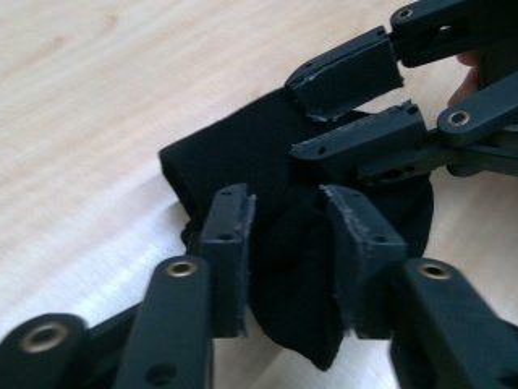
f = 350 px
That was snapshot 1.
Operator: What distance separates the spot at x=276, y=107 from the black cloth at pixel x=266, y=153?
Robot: 3.1 centimetres.
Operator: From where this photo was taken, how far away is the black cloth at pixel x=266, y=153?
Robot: 10.4 centimetres.
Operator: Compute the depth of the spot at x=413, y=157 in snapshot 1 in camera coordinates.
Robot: 9.7 centimetres.
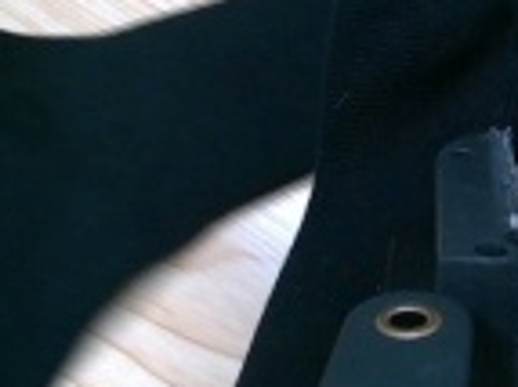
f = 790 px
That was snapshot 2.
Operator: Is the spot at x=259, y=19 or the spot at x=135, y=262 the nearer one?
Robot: The spot at x=135, y=262.
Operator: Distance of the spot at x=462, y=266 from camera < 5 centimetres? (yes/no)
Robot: No.
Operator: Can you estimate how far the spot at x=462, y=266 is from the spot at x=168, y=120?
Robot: 16.3 centimetres.
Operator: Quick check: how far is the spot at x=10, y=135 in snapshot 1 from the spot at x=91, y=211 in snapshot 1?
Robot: 5.4 centimetres.
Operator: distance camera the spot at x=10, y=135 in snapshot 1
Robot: 14.5 centimetres.
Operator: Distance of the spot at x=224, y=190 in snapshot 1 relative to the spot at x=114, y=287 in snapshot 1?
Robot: 5.7 centimetres.
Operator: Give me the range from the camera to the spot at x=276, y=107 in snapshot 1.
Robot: 12.9 centimetres.
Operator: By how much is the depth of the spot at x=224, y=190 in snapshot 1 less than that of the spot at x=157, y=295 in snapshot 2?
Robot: 10.9 centimetres.
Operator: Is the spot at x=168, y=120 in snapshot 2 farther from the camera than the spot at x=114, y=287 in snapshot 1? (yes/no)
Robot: Yes.
